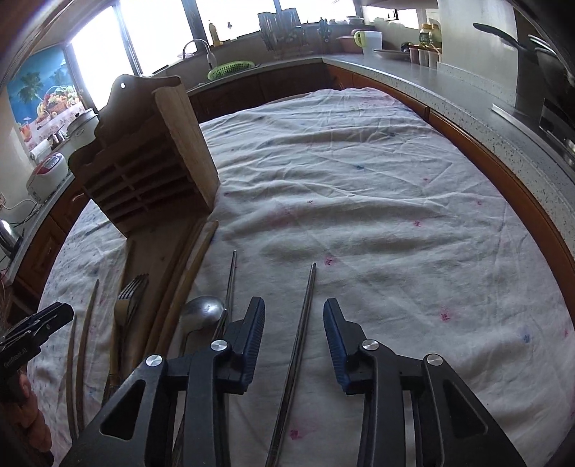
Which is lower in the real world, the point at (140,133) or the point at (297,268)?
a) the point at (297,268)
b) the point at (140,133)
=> a)
